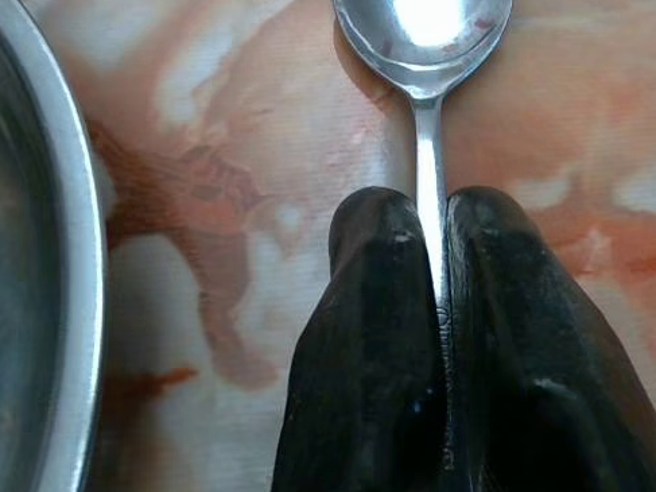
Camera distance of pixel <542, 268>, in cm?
7.0 cm
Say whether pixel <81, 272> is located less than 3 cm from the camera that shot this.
nope
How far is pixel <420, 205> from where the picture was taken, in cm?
10.9 cm
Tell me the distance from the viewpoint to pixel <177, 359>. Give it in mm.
96 mm
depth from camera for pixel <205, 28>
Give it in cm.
12.1 cm
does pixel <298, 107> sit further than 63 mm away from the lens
yep
